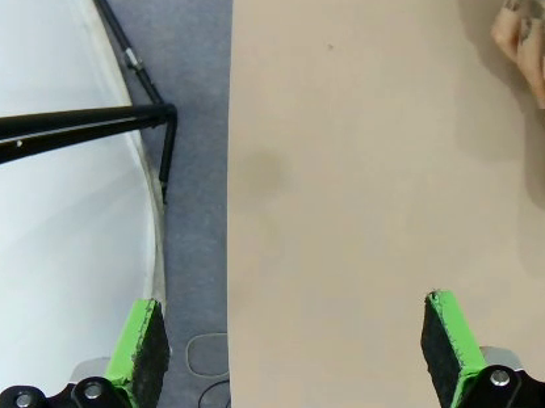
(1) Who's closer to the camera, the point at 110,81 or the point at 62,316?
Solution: point at 62,316
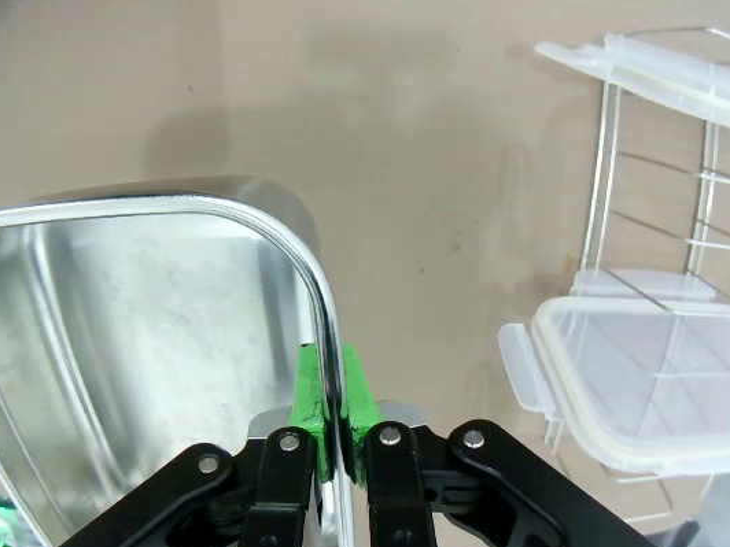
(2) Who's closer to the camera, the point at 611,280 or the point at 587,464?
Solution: point at 611,280
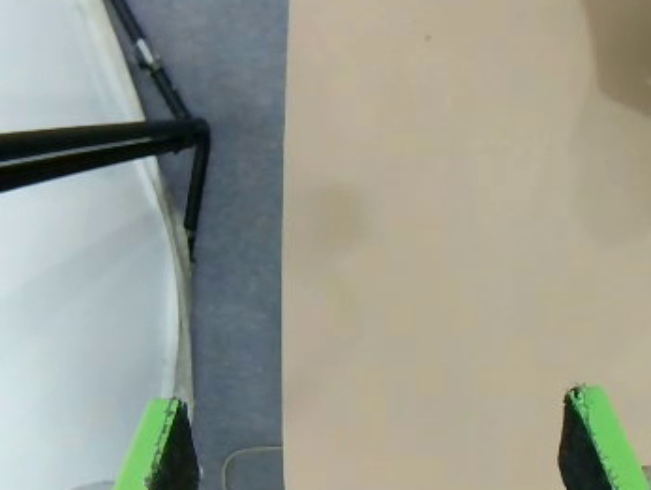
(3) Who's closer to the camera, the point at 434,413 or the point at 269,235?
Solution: point at 434,413
